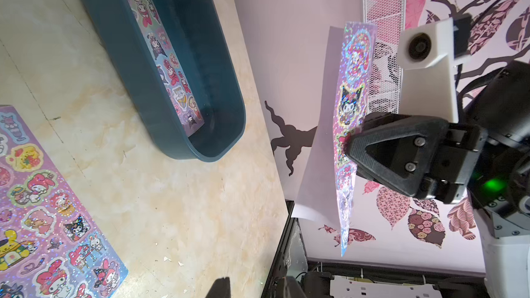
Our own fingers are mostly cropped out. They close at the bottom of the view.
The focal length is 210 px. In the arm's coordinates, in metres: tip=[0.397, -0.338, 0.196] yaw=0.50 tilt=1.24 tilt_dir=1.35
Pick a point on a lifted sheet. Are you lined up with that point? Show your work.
Lifted sheet: at (350, 90)
Where the gripper would land, going straight down: (68, 270)
Gap right in the picture ≈ 0.050 m
Gap up in the picture ≈ 0.119 m
Picture right, in the arm's axes = (cos(yaw), sin(yaw)) = (cos(0.50), sin(0.50)) = (0.878, 0.479)
Picture up, in the arm's axes = (-sin(yaw), cos(yaw)) = (-0.479, 0.878)
Move = gap right * picture right + gap up * picture up = 0.050 * (0.878, 0.479) + 0.119 * (-0.479, 0.878) = (-0.013, 0.128) m
Target = tip + move = (0.397, -0.338) + (-0.013, 0.128) = (0.384, -0.210) m
Distance to move = sqrt((-0.013)^2 + 0.128^2) = 0.129 m
Lined up (within 0.02 m)? 0.129 >= 0.02, so no
